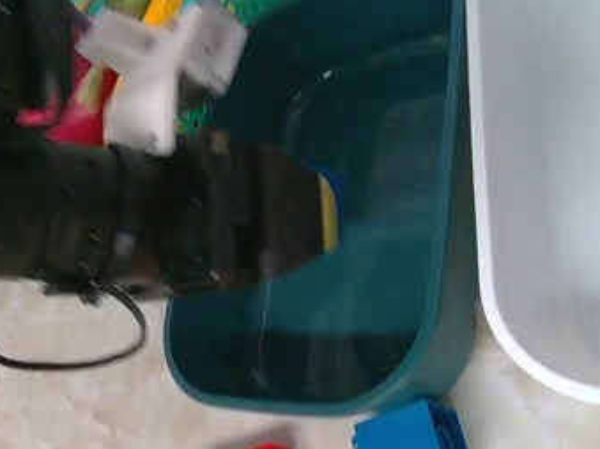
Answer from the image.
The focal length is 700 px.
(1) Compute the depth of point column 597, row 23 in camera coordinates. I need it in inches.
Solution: 14.4 in
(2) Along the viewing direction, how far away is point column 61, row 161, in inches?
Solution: 9.6 in
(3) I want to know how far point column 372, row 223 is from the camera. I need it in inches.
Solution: 15.9 in
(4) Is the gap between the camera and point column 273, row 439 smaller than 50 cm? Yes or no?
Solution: Yes
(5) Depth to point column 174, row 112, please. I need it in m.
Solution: 0.284 m
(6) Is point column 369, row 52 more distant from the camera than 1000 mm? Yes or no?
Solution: No
